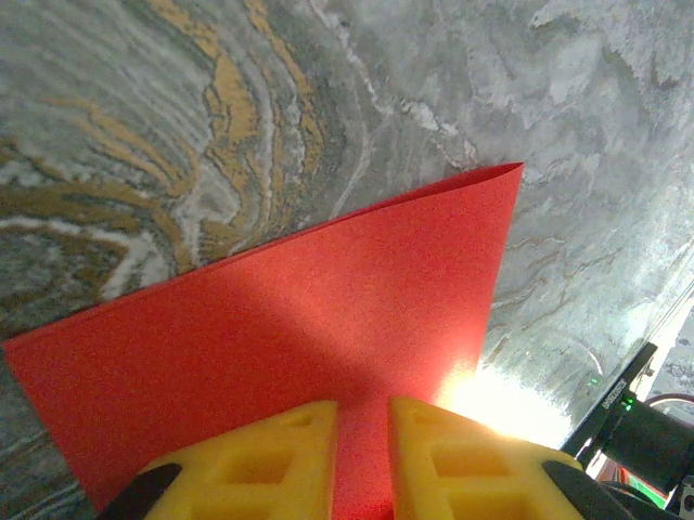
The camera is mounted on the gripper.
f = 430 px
Which is nearest the camera out of pixel (x=420, y=286) and pixel (x=313, y=166)?
pixel (x=313, y=166)
Kindly provide the distance between pixel (x=313, y=166) and pixel (x=304, y=429). (in centimeters) Digits only.
4.5
Please report the distance between the lens and pixel (x=273, y=248). (in centimeters) Digits only.
6.3
Let me know whether the red paper at (x=325, y=293) is farther from the camera than 4.3 centimetres. Return a boolean.
True
Quick one: pixel (x=249, y=468) or pixel (x=487, y=299), which is farther out from the camera?
pixel (x=487, y=299)
